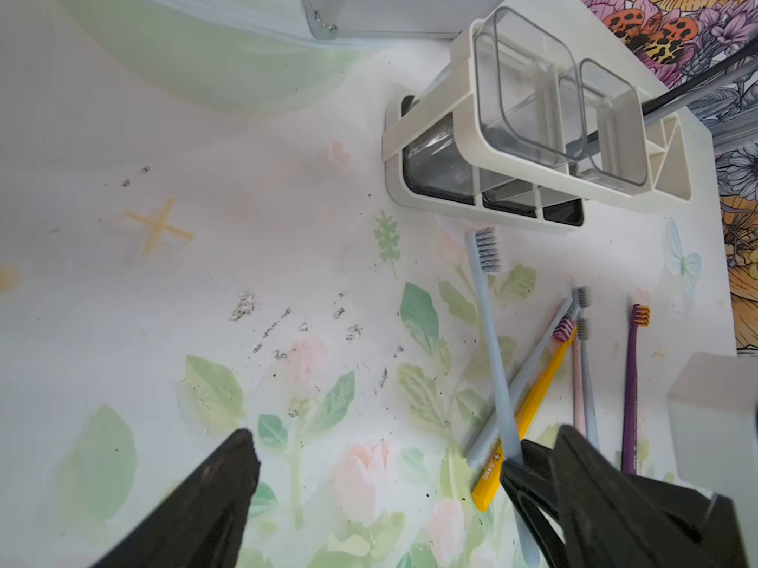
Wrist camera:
<question>What's the range from the camera to the grey toothbrush near column 583, row 289? Use cm. Answer in JSON.</question>
<answer>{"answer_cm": 37.1}</answer>
<question>Is the grey toothbrush near column 583, row 289 left or right of the gripper, and by how much? Use cm. Answer in JSON. Count right as positive.</question>
<answer>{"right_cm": 17.9}</answer>
